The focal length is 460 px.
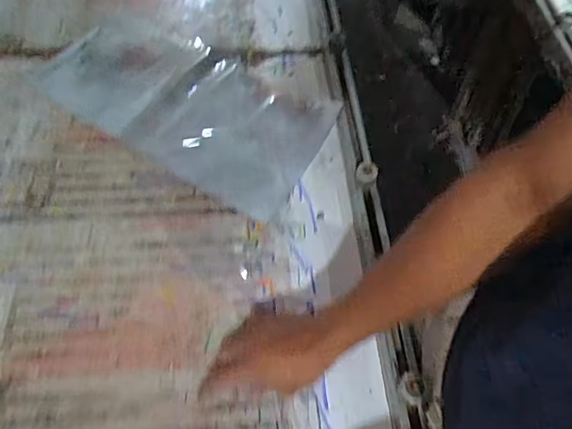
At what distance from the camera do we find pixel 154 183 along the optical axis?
0.678m

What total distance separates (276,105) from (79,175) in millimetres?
329

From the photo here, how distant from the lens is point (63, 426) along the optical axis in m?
0.506

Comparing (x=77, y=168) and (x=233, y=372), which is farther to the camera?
(x=77, y=168)

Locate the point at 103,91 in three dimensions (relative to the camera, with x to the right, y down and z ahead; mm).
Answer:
(-307, -206, 766)

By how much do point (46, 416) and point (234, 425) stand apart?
0.210 meters

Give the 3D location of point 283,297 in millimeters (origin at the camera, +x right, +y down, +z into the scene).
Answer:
(-3, 109, 598)

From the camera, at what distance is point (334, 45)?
32.07 inches

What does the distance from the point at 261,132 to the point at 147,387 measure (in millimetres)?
411

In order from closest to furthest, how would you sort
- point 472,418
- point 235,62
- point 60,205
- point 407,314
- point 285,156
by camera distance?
point 472,418 < point 407,314 < point 60,205 < point 285,156 < point 235,62

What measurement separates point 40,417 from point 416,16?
1847mm

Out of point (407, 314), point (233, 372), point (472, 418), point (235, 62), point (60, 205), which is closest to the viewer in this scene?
point (472, 418)

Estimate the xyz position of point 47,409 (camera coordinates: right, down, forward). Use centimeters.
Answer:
(-26.8, 21.9, 51.3)

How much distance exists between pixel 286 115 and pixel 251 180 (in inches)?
5.41

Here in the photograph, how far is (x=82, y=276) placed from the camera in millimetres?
598

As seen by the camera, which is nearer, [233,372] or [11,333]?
[233,372]

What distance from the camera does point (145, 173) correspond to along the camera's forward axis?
26.95 inches

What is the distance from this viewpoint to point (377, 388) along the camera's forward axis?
0.528 m

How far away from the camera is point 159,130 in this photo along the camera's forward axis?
724 millimetres

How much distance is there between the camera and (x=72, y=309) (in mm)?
574

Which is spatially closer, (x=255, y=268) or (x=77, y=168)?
(x=255, y=268)

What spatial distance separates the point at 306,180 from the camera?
0.703 metres

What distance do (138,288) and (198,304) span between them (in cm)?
8.1
